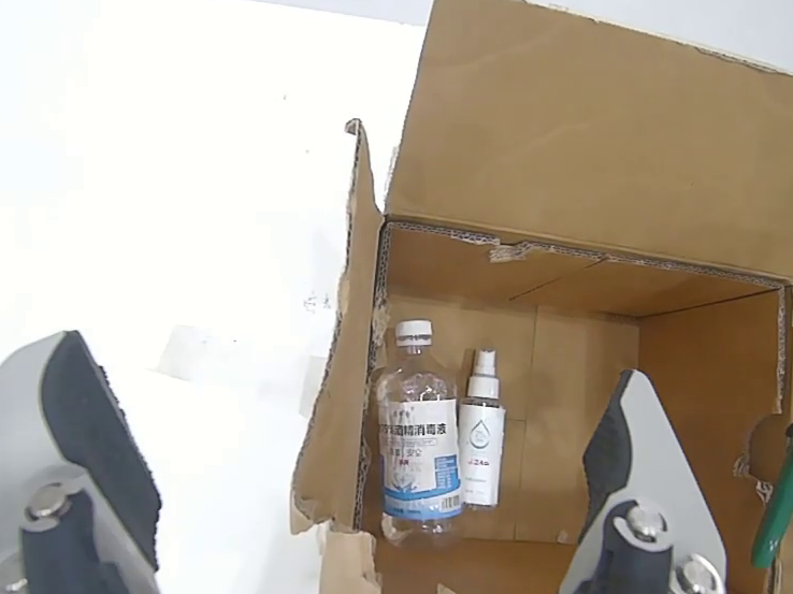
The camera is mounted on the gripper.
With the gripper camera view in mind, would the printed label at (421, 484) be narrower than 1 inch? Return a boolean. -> False
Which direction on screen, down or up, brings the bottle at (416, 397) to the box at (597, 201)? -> Up.
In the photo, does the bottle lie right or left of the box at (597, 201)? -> Left.
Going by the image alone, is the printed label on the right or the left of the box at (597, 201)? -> Left.
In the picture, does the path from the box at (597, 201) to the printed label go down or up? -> Down.
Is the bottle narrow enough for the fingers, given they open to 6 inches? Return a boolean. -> True
